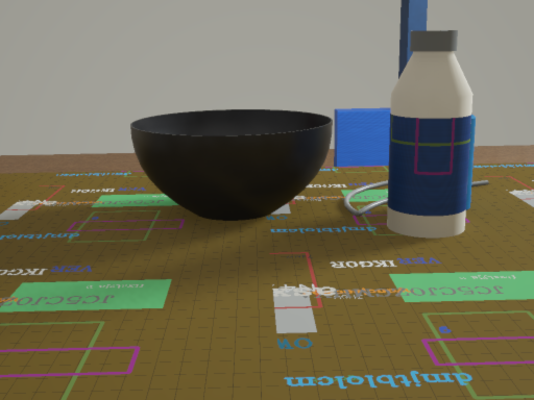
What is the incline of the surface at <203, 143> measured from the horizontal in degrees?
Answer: about 88 deg
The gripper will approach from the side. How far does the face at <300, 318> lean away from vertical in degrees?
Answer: about 90 deg
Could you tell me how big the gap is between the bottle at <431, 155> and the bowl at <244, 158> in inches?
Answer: about 2 inches
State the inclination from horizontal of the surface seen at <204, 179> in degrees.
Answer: about 65 deg
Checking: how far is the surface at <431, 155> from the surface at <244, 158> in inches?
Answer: about 5 inches
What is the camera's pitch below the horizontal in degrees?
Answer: about 14 deg
